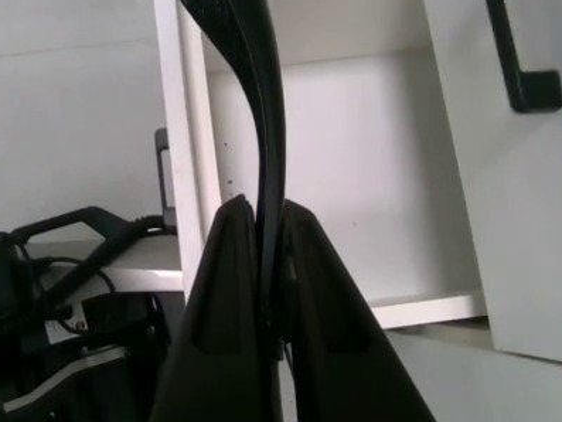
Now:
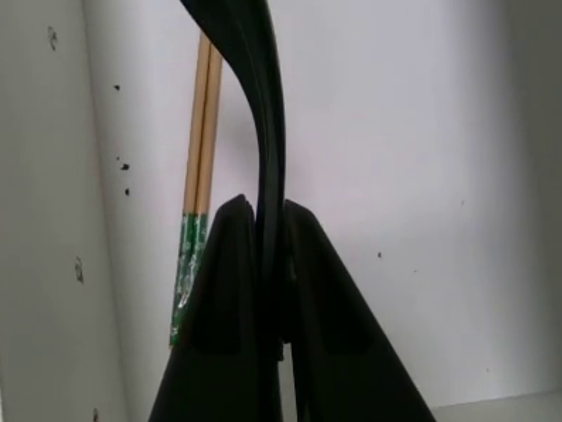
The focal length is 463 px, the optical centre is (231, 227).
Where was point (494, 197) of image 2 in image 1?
[417, 192]
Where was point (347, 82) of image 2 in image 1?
[346, 139]
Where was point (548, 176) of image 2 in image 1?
[442, 182]
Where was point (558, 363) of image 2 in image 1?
[449, 268]
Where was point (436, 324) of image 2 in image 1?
[390, 251]
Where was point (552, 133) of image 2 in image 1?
[444, 162]
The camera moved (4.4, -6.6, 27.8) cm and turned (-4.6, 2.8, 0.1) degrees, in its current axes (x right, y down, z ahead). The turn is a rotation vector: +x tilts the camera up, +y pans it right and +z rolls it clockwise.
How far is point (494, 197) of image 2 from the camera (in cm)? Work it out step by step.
Match in image 1: (417, 192)
Lens distortion: small
Corrected for the turn = (417, 192) rotated by (4.6, -2.8, -0.1) degrees = (393, 155)
Disparity in x = 393 - 494 = -101 px
Pixels from centre = 393 - 231 = 162 px
Depth = (focal length × move right - pixels from centre × move ahead) / disparity = (463 × 4.4 - 162 × 27.8) / (-101) = (2037.2 - 4503.6) / (-101) = -2466.4 / (-101) = 24.4 cm
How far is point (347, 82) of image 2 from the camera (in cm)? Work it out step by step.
Match in image 1: (346, 139)
Lens distortion: small
Corrected for the turn = (346, 139) rotated by (4.6, -2.8, -0.1) degrees = (324, 101)
Disparity in x = 324 - 347 = -23 px
Pixels from centre = 324 - 231 = 93 px
Depth = (focal length × move right - pixels from centre × move ahead) / disparity = (463 × 4.4 - 93 × 27.8) / (-23) = (2037.2 - 2585.4) / (-23) = -548.2 / (-23) = 23.8 cm
